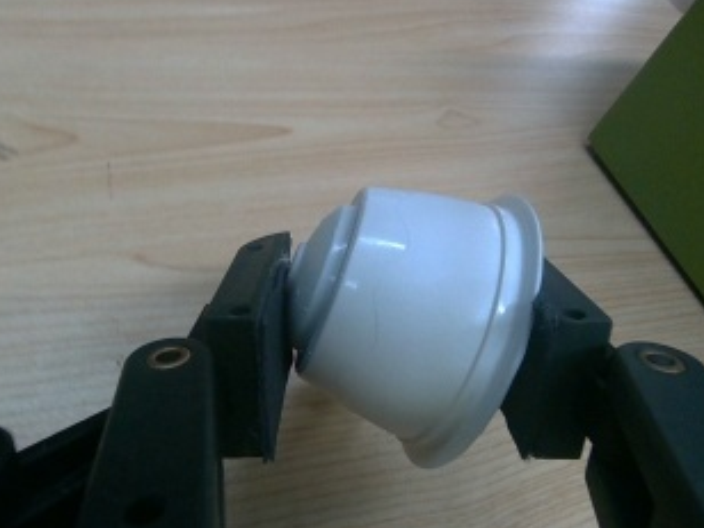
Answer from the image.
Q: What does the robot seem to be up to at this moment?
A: Gripping a white, cup-shaped object
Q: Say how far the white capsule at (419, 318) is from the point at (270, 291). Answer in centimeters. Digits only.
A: 2.6
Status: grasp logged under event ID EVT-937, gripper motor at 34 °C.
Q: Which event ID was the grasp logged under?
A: EVT-937
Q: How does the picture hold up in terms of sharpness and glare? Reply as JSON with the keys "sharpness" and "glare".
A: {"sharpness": "slightly soft", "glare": "small highlights on the shiny white surface"}
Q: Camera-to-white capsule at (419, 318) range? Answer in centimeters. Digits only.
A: 7.5
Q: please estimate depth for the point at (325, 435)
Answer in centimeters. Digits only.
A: 12.4
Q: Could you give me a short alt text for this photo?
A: Black gripper holding a glossy white capsule above a wooden surface
